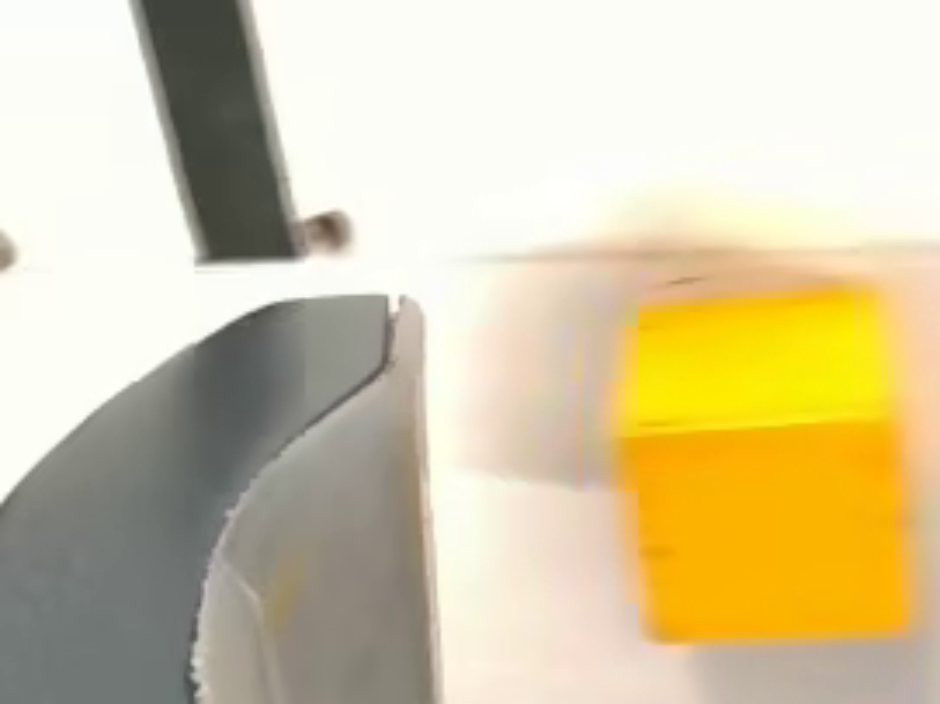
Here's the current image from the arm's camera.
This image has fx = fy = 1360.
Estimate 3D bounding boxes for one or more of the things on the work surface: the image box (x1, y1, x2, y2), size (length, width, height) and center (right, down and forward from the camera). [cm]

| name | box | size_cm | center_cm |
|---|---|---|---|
| yellow cube | [617, 284, 916, 642] | [4.1, 3.9, 4.0] | [4.7, 1.6, 21.6] |

